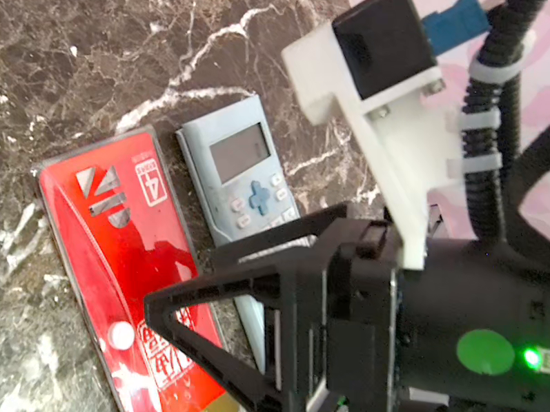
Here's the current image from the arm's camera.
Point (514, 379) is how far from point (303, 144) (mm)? 249 mm
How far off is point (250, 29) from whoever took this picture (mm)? 366 mm
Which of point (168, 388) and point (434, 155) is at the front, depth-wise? point (434, 155)
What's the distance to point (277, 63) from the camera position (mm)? 390 mm
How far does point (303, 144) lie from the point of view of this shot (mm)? 404 mm
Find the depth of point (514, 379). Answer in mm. 183 mm
